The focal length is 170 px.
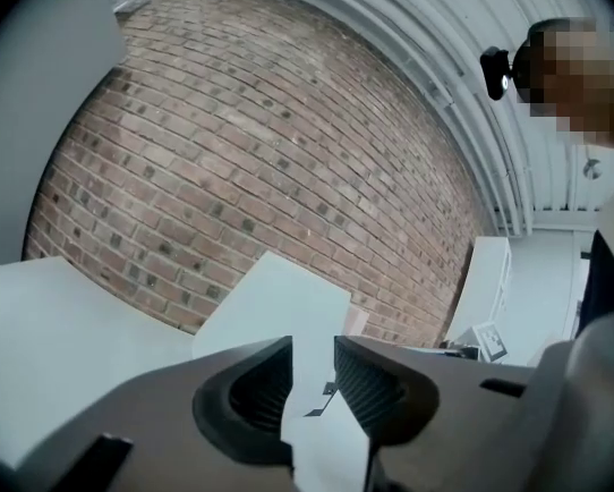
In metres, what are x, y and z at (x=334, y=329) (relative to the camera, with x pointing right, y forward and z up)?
(0.036, 0.208, -0.109)

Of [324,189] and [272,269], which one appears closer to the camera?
[272,269]

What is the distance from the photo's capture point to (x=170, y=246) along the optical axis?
435mm

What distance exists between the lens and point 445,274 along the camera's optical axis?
3.084ft

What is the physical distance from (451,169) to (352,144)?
35.09 inches

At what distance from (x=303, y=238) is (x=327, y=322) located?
1.304 ft

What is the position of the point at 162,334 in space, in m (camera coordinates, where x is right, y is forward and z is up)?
(-0.419, 0.375, -0.252)

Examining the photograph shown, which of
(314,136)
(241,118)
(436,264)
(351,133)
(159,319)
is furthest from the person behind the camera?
(436,264)

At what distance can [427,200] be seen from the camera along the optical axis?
0.820 m

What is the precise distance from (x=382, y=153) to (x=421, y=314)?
92.5 cm

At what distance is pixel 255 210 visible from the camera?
0.519 m

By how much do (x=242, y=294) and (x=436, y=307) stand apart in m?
1.241

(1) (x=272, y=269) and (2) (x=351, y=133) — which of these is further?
(2) (x=351, y=133)

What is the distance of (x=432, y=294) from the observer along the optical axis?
891 mm

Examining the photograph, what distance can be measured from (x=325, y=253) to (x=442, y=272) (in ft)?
2.867

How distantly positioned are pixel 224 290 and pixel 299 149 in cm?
53.4

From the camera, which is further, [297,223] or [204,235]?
[297,223]

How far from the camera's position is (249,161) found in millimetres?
503

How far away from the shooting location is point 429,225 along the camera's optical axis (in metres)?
0.836

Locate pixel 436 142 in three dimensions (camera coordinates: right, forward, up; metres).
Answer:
(0.842, 0.863, 0.692)

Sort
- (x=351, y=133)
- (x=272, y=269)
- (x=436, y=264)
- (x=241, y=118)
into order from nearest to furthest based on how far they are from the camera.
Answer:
(x=272, y=269) < (x=241, y=118) < (x=351, y=133) < (x=436, y=264)

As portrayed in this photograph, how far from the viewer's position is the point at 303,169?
0.565 m

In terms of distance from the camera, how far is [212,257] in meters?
0.481
